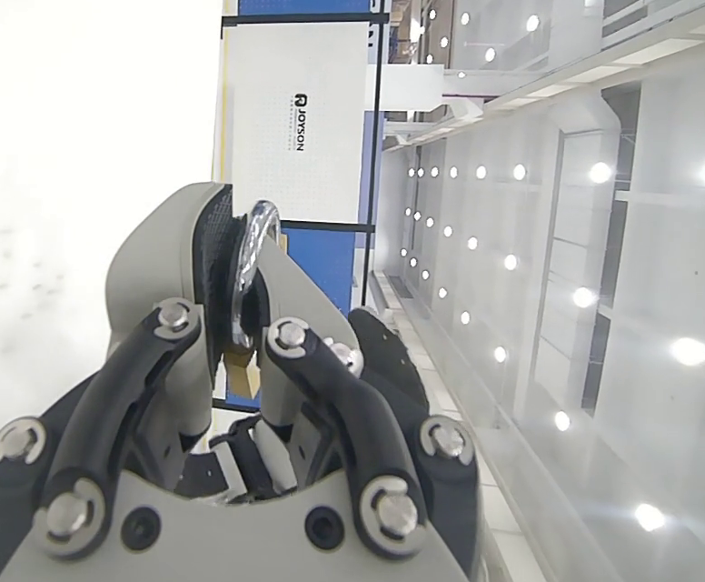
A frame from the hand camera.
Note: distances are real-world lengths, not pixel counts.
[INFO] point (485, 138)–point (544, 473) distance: 7.0 m
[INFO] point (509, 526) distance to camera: 9.2 m
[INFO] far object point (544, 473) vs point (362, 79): Point (544, 473)
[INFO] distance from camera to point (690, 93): 7.2 m
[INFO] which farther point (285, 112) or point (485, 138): Point (485, 138)
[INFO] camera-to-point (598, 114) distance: 8.3 m
